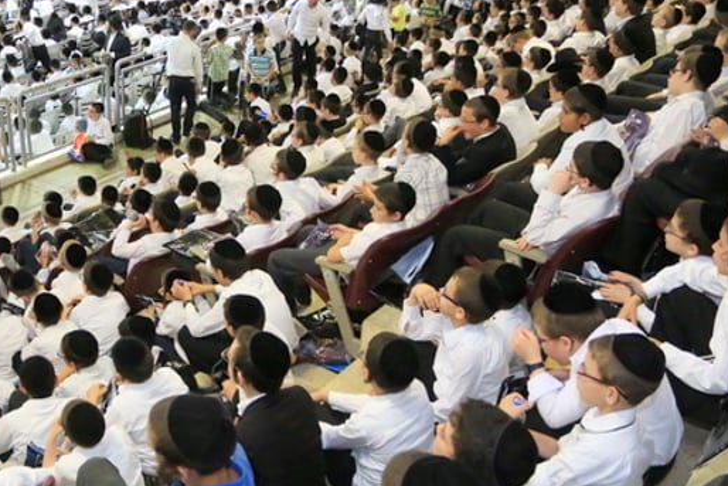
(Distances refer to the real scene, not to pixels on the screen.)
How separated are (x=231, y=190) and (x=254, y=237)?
4.37ft

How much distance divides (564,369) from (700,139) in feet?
6.82

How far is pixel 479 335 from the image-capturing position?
3260mm

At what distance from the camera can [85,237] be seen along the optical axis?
5.90 metres

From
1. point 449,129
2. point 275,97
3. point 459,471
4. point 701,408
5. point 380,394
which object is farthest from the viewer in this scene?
point 275,97

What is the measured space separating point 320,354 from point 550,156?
8.22 feet

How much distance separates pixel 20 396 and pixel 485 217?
2822 mm

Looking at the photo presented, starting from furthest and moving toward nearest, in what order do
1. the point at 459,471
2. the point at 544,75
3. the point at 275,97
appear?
the point at 275,97 → the point at 544,75 → the point at 459,471

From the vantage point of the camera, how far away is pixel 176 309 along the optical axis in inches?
175

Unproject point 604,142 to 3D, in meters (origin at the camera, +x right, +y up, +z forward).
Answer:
(1.11, 0.47, 4.31)

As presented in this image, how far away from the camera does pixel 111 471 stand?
99.0 inches

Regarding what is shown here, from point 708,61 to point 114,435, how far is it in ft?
12.7

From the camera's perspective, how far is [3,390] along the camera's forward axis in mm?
4024

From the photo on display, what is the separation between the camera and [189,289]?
14.9 feet

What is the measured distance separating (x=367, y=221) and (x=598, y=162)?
1647 mm

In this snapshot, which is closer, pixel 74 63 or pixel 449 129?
pixel 449 129

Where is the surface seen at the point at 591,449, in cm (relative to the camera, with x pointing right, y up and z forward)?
(65, -62, 260)

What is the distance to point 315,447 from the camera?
2.83 metres

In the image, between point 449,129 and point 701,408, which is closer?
point 701,408

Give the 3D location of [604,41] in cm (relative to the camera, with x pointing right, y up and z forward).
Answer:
(201, 173, 783)

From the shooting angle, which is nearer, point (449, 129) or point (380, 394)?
point (380, 394)

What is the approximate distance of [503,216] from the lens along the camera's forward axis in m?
4.94

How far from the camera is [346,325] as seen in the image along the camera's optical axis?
420 centimetres
